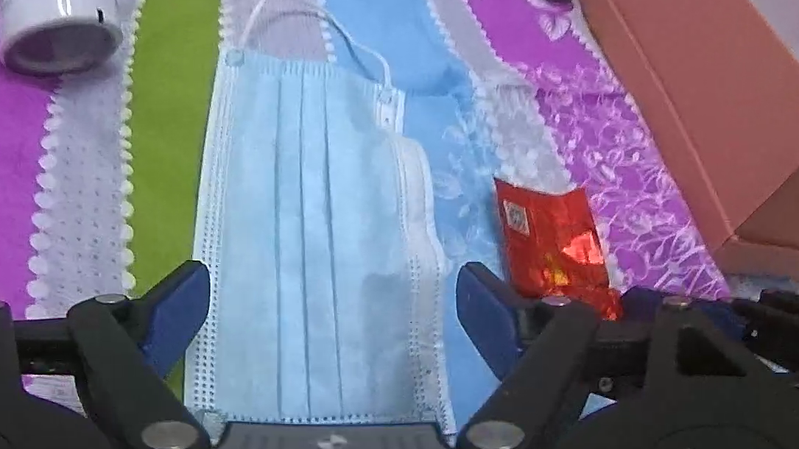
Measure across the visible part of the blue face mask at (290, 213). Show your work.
True size: about 9.2 cm
Opposite edges: (198, 210), (432, 219)
Apparent size = sqrt((432 - 198)^2 + (219 - 210)^2) = 234 px
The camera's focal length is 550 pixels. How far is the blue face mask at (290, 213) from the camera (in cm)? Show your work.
Distance from the camera = focal length * true size / apparent size = 550 * 9.2 / 234 = 21.6 cm
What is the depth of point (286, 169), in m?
0.228
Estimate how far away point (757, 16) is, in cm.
23.0
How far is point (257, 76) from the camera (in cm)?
26.2
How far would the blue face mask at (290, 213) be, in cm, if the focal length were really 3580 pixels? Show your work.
Distance from the camera = focal length * true size / apparent size = 3580 * 9.2 / 234 = 140.8 cm
